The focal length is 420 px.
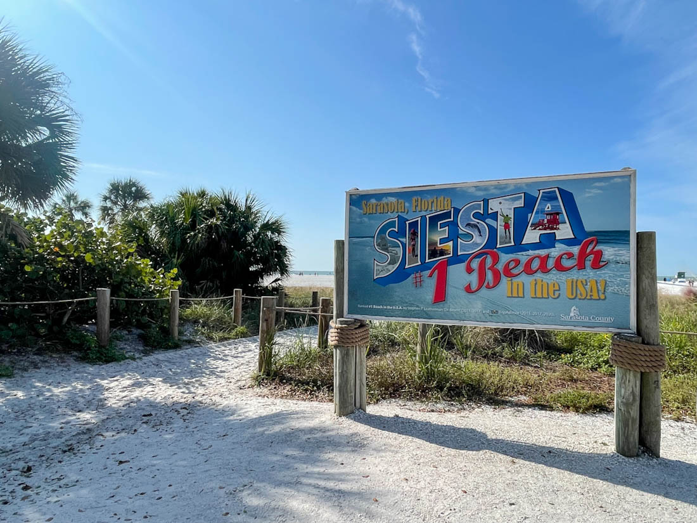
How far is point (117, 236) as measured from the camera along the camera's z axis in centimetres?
846

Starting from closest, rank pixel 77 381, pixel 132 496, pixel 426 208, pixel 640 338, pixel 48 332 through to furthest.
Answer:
pixel 132 496
pixel 640 338
pixel 426 208
pixel 77 381
pixel 48 332

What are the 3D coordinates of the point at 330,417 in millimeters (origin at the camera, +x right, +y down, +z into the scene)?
(-172, 1488, 3982)

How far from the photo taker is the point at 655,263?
320cm

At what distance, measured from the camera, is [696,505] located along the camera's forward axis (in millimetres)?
2520

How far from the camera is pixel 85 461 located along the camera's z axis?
3.32 metres

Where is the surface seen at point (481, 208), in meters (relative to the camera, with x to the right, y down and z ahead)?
(1.15, -0.45, 3.61)

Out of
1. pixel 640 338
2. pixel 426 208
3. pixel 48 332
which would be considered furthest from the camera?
pixel 48 332

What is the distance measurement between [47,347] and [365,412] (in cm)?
579

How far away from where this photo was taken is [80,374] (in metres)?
6.00

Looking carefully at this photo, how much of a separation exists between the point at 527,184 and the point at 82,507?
12.7 feet

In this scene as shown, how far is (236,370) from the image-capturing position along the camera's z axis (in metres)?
6.52

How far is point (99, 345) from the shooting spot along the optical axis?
700cm

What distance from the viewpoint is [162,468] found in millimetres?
3064

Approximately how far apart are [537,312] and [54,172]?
8064 millimetres

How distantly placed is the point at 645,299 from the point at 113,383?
20.2 feet

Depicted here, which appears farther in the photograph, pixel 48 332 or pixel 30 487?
pixel 48 332

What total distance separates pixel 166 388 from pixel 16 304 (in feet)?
10.9

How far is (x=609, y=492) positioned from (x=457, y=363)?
294 cm

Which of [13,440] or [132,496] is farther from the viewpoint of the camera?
[13,440]

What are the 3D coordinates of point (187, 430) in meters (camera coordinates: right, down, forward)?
(-1.52, 1.59, 3.94)

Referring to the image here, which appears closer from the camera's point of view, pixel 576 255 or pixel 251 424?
pixel 576 255

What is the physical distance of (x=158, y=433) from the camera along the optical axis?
12.8ft
